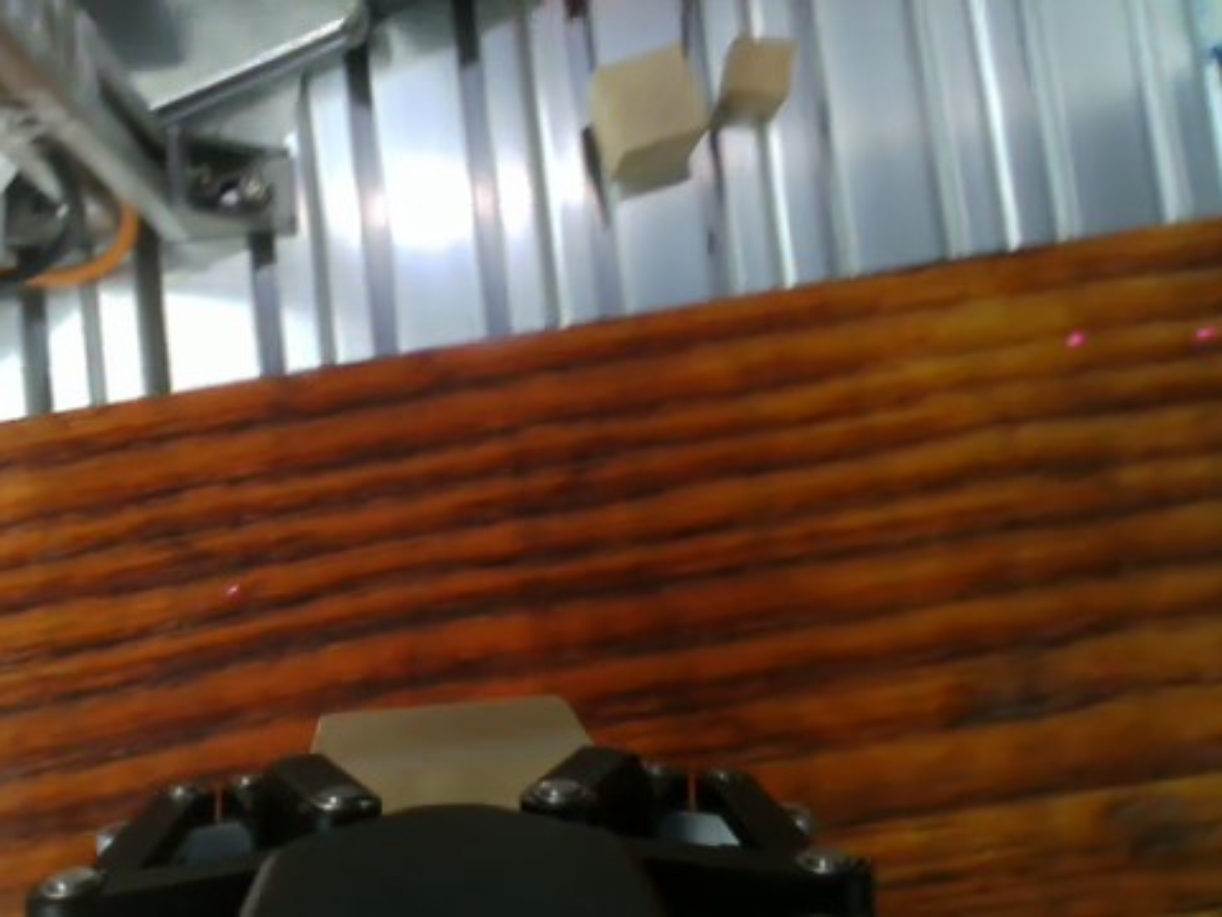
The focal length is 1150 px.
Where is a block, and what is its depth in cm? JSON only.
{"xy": [647, 105], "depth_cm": 37.8}
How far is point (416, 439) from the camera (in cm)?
39.7
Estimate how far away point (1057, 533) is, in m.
0.395
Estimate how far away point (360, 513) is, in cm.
39.4
